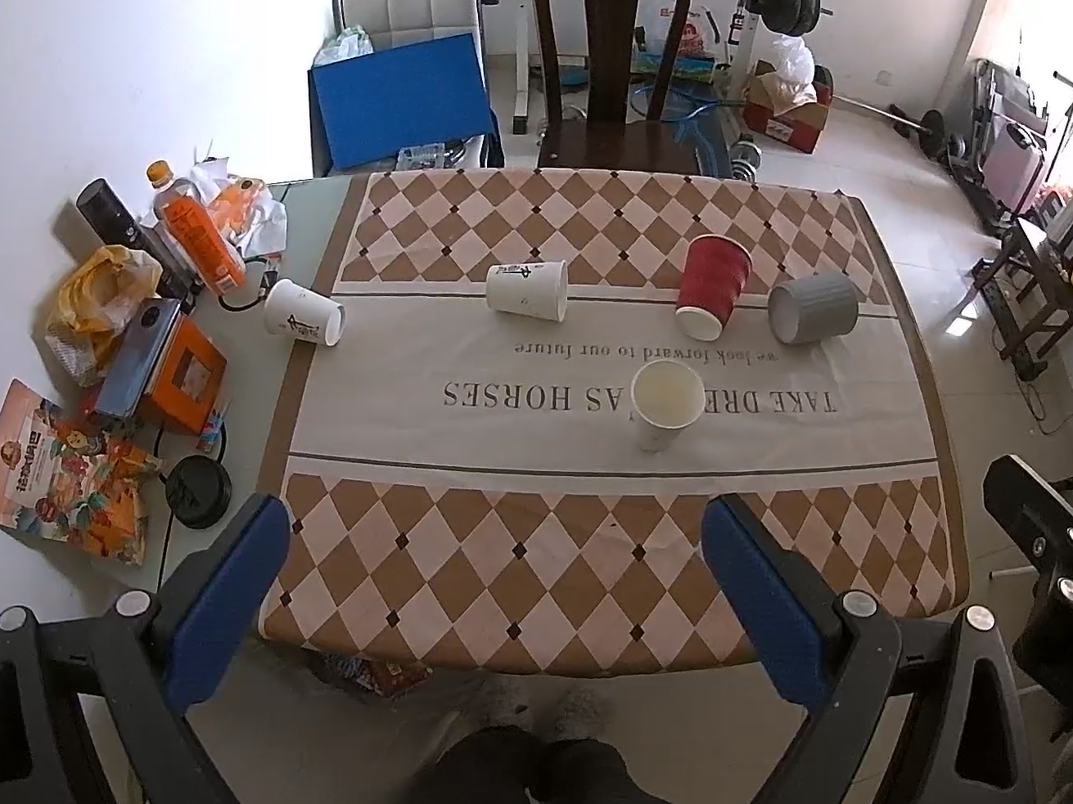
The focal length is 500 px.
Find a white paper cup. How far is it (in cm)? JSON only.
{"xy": [513, 288], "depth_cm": 58.1}
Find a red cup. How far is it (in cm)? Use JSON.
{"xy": [718, 266], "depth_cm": 55.6}
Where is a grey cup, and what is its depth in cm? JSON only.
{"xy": [818, 307], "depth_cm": 51.8}
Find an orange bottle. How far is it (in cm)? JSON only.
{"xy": [177, 203], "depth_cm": 52.6}
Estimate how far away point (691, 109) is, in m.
1.765
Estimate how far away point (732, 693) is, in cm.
87.9
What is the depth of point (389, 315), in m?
0.640
